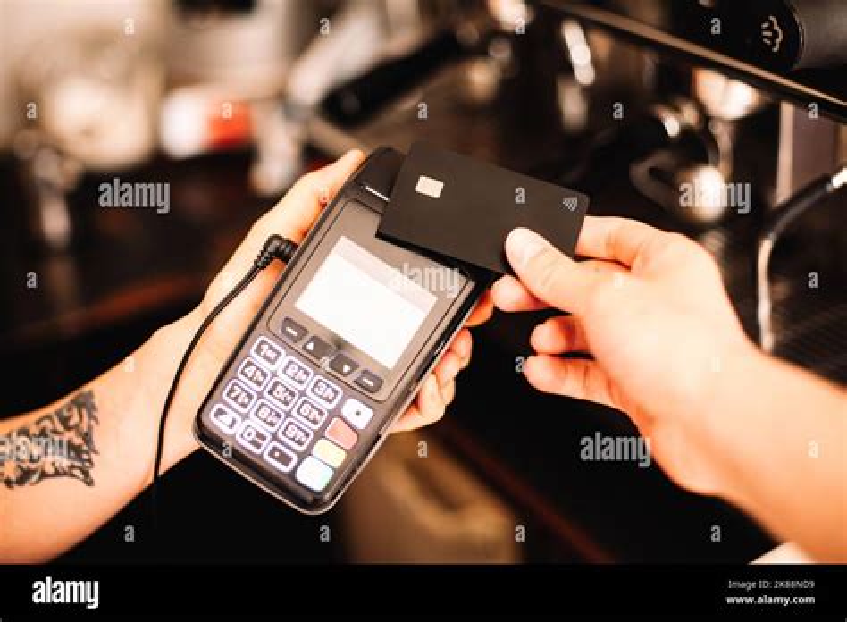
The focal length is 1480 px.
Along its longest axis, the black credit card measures 88 mm.
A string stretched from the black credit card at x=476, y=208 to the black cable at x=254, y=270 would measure 112 mm.
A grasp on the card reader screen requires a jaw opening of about 54 mm.
